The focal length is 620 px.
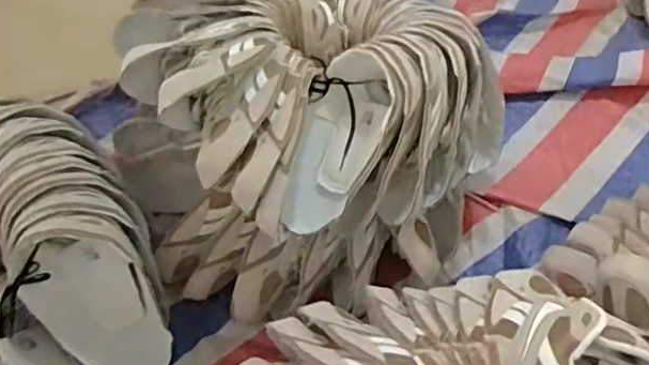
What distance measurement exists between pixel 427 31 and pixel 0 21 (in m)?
1.112

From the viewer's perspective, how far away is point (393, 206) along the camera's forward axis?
0.834m

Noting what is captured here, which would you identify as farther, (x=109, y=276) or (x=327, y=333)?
(x=109, y=276)

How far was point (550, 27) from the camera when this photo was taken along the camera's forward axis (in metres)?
1.171

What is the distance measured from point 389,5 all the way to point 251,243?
0.415 m

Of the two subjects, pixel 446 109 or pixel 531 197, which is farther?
pixel 531 197

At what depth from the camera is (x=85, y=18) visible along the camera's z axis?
5.217 ft

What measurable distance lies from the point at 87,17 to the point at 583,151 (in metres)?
1.256

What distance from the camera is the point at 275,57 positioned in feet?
2.645

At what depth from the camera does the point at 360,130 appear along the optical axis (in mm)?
810

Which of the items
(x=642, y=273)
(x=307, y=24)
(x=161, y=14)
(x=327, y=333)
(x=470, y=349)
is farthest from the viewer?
(x=307, y=24)

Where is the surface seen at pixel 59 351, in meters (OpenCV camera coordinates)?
(-0.350, 0.222, 0.840)

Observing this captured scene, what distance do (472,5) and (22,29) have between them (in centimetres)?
106.0

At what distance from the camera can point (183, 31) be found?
0.862 m

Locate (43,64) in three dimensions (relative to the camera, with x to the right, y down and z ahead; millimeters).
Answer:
(-713, -301, 1570)

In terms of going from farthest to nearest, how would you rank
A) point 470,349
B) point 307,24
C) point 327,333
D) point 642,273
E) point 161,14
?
point 307,24 > point 161,14 > point 642,273 > point 327,333 > point 470,349

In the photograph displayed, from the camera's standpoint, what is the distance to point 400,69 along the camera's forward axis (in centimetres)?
74.1

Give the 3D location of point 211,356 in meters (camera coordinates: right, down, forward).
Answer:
(-0.151, 0.231, 0.844)

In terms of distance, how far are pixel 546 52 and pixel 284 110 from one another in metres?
0.618

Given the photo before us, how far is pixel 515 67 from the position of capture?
1.097 meters

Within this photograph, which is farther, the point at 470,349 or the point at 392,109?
the point at 392,109

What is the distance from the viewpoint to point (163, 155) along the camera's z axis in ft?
3.051

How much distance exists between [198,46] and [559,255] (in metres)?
0.560
